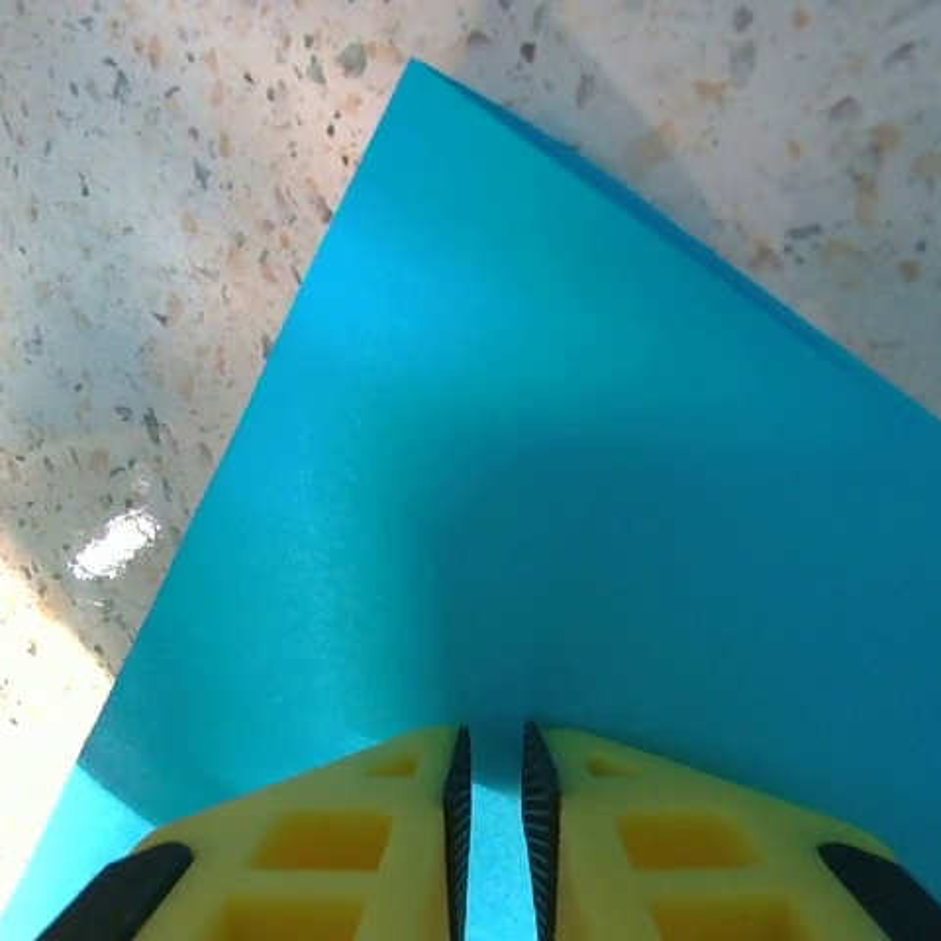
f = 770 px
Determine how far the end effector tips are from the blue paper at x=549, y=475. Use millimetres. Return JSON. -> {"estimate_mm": 38}
